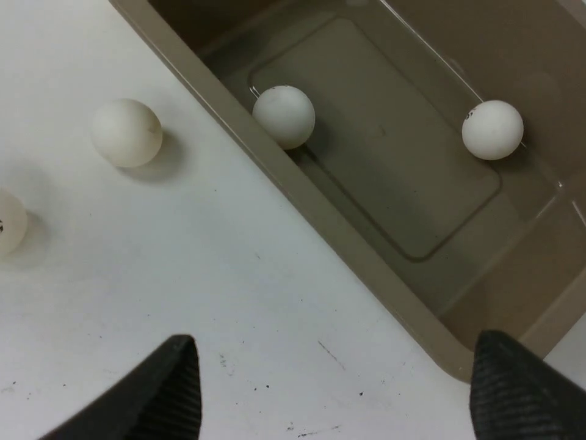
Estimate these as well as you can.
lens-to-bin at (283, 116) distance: 337 millimeters
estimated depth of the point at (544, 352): 255 millimeters
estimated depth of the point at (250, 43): 396 millimeters
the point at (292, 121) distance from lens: 338 millimeters
